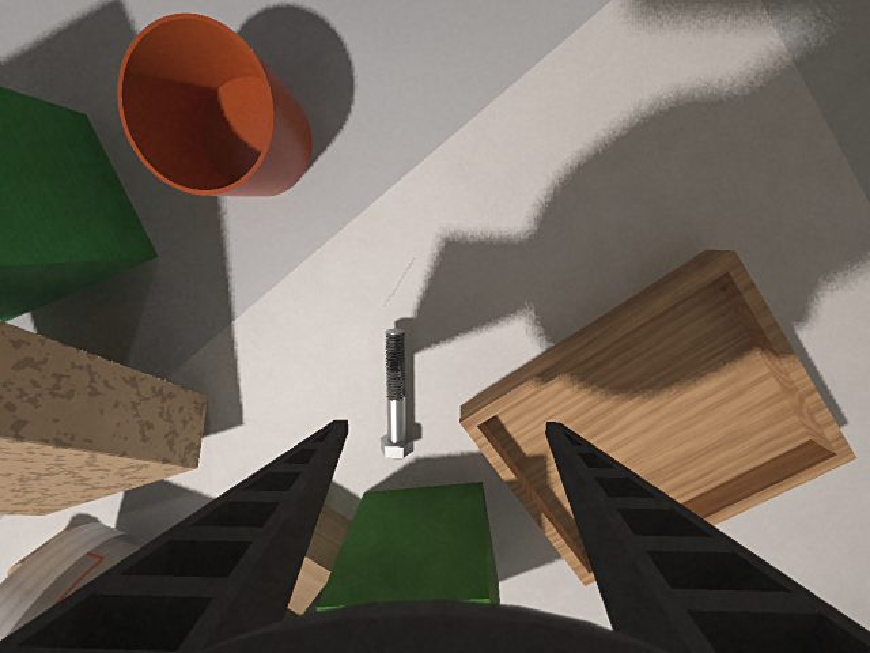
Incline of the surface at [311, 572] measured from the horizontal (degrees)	0
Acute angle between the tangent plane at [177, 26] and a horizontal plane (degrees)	85
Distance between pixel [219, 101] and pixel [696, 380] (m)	0.205
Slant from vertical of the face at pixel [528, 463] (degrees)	90
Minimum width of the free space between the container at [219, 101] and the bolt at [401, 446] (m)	0.065
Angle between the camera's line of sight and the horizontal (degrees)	76
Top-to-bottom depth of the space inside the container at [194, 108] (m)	0.030
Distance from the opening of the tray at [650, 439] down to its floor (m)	0.010
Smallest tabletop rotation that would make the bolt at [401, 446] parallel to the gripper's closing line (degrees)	89
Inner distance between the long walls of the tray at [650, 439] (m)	0.080
